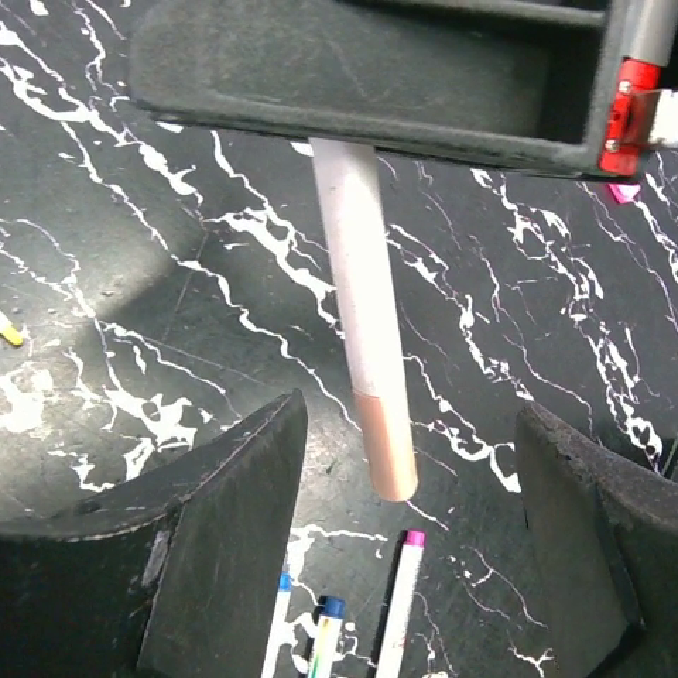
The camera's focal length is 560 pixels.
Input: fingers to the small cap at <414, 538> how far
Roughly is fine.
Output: 16 centimeters.
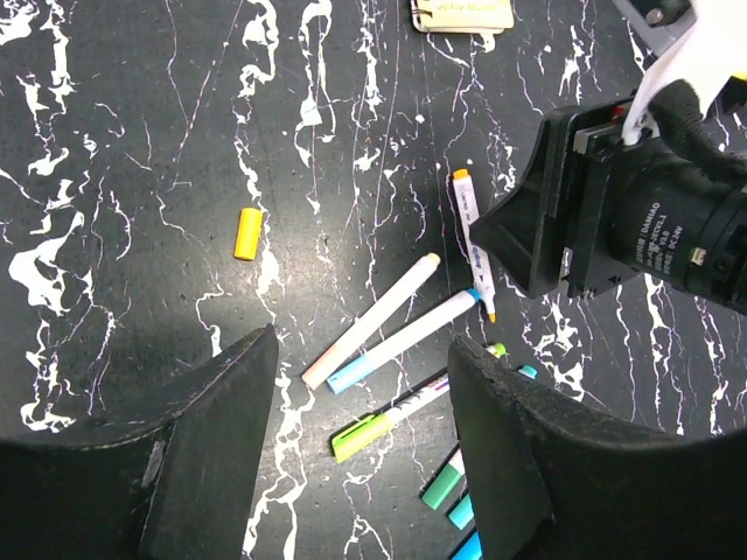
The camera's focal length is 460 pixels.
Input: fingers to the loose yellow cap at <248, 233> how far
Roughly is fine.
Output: 15 centimeters.
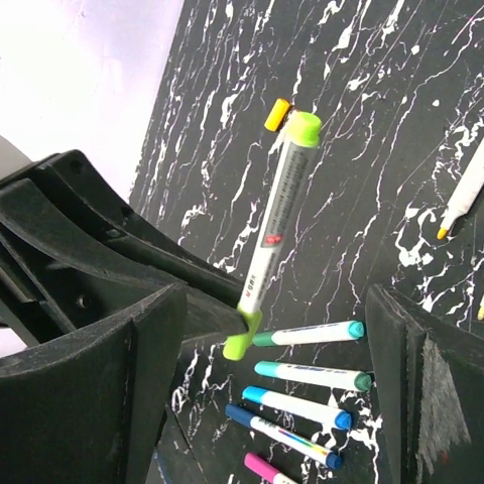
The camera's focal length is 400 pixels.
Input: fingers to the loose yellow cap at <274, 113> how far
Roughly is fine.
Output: 27 centimeters.
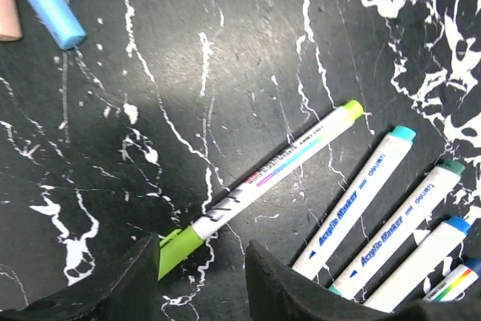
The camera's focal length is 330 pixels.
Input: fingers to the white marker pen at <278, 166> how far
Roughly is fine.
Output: 5 centimeters.
